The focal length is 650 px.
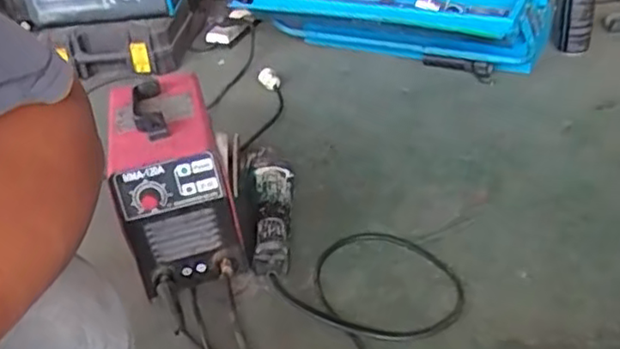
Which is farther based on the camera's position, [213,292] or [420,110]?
[420,110]

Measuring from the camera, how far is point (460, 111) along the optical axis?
119.3 centimetres

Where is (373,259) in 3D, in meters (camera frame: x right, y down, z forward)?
(0.086, 0.115, 0.885)

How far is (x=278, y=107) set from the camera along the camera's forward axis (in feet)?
4.317

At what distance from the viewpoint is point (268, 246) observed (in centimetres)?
84.6

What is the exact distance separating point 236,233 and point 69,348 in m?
0.535

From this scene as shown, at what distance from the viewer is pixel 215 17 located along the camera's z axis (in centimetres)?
167.1

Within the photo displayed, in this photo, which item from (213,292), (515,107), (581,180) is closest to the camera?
(213,292)

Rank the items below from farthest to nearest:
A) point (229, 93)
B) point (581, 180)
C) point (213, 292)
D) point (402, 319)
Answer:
point (229, 93), point (581, 180), point (213, 292), point (402, 319)

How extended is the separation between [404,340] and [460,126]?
495mm

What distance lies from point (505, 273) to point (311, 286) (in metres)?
0.250

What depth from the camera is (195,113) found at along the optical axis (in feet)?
2.802

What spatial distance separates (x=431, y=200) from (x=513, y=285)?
0.204 m

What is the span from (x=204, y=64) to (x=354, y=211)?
0.682m

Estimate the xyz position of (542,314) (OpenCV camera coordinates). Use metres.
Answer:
(0.276, 0.166, 0.776)

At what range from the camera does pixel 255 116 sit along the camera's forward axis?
1338 millimetres

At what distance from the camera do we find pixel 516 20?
1.090 metres

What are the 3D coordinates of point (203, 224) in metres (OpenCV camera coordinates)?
(-0.133, 0.063, 0.817)

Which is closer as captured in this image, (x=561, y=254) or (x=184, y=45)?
(x=561, y=254)

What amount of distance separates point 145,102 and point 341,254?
340mm

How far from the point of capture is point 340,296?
0.831 meters

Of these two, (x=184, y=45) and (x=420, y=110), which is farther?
(x=184, y=45)

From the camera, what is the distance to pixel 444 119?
3.887 feet
